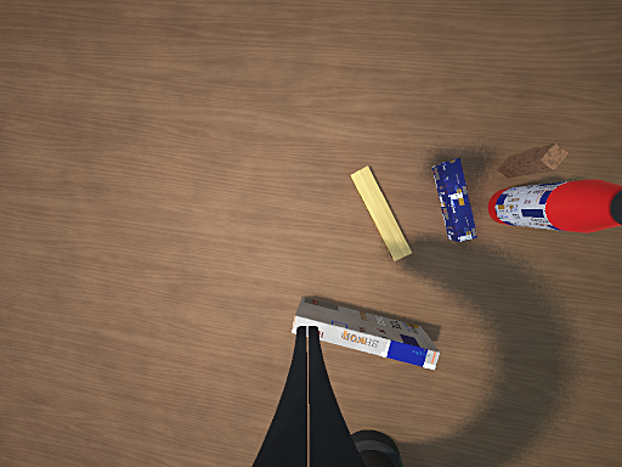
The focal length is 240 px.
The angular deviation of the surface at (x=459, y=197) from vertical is 90°.
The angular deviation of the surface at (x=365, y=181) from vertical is 90°.
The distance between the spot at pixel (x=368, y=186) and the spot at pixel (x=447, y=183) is 9.2 centimetres.
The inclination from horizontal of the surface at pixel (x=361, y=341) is 0°.
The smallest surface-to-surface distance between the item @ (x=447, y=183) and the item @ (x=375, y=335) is 12.9 centimetres.
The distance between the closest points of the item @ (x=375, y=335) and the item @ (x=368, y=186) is 8.5 centimetres.
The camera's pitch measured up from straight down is 9°.
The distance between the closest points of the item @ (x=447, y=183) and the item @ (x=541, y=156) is 5.4 centimetres.
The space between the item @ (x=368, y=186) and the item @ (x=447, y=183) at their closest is 5.3 centimetres.
